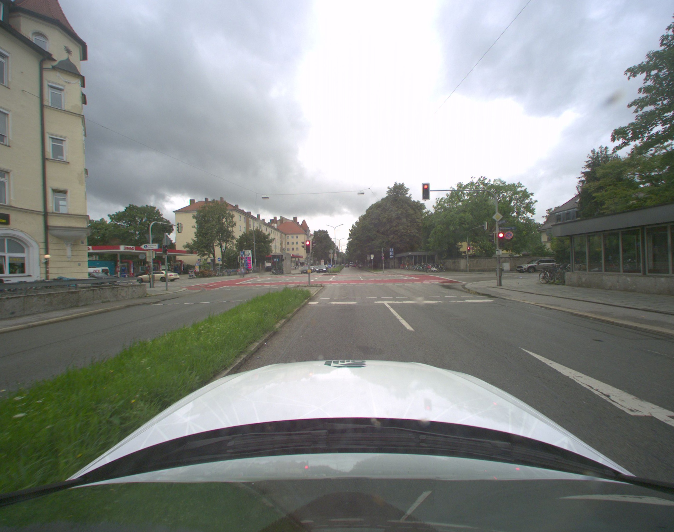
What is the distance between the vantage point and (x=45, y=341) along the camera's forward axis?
5732mm

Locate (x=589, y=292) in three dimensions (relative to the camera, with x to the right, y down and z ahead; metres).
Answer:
(9.89, 1.10, 10.07)

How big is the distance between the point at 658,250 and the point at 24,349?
22652 millimetres

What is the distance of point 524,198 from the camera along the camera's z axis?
32.4m

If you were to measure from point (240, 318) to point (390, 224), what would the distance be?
51.4 metres

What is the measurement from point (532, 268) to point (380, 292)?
24.3m

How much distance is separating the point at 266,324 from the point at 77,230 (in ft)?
68.7

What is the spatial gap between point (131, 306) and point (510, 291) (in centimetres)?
1728

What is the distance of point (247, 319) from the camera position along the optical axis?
523 cm

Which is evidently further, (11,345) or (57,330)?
(57,330)

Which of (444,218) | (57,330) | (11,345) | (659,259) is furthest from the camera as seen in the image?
(444,218)

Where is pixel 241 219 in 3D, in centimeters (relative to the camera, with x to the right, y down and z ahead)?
(-2788, -1246, 6986)

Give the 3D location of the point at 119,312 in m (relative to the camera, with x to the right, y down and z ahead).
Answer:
(-8.58, 1.82, 9.72)

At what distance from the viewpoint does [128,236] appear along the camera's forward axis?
64.1 metres

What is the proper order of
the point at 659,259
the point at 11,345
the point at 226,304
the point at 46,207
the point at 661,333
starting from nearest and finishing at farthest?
the point at 661,333 < the point at 11,345 < the point at 226,304 < the point at 659,259 < the point at 46,207

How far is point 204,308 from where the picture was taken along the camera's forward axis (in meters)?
9.62

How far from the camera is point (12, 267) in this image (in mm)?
15173

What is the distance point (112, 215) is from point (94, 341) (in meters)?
79.7

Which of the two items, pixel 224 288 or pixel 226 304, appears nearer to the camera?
pixel 226 304

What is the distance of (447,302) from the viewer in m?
9.42

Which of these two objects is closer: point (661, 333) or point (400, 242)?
point (661, 333)

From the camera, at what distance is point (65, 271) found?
1755cm

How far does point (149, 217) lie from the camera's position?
65239mm
